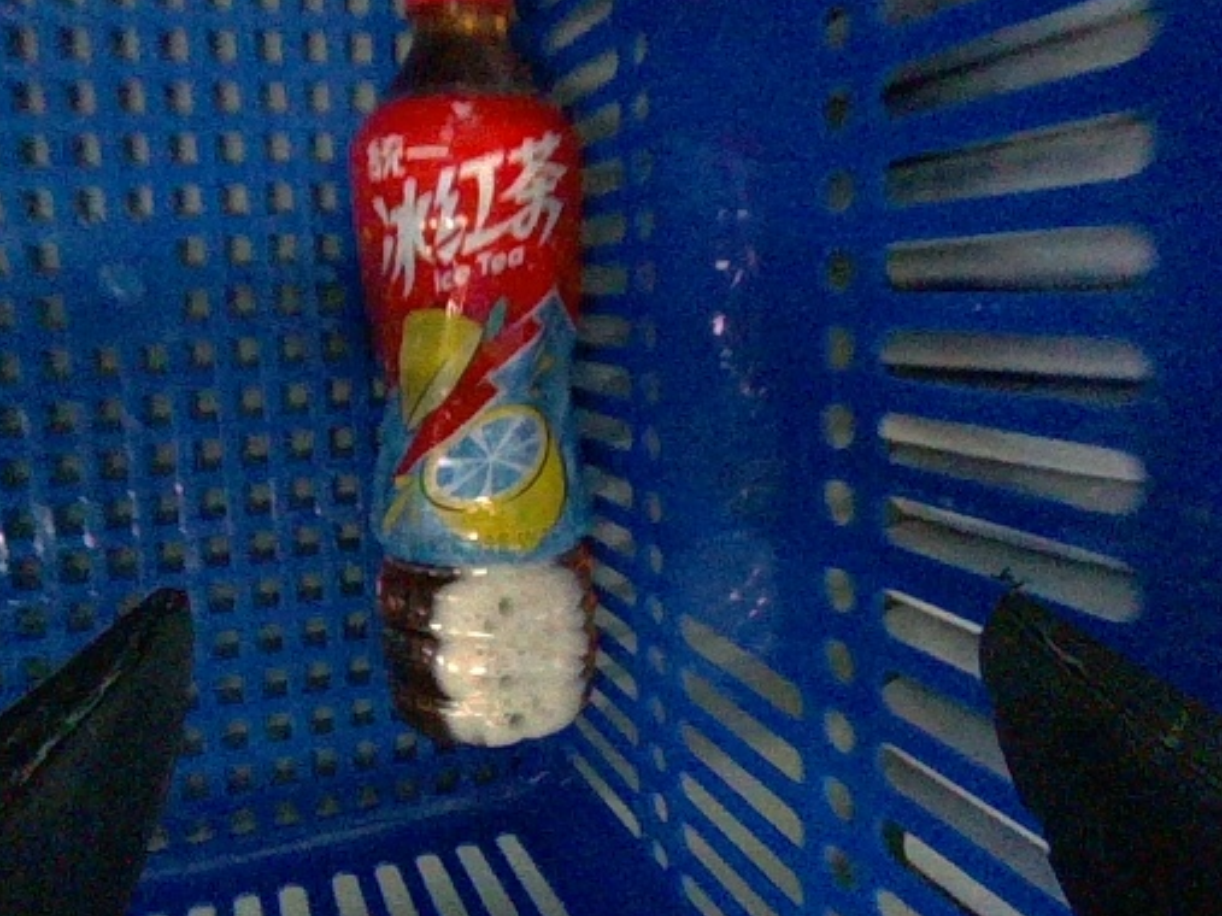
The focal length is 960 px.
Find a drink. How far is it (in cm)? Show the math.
Pixel: (463, 157)
Endpoints: (377, 343), (573, 336)
Apparent span = √((573 − 377)² + (343 − 336)²) = 196 px
True span ≈ 5.4 cm
Depth = focal length × true span / apparent span = 960 × 5.4 / 196 = 26.4 cm
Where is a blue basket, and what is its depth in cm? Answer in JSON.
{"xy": [914, 87], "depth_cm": 16.0}
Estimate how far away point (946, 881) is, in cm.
17.3
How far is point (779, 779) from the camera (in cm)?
21.4
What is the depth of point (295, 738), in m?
0.310
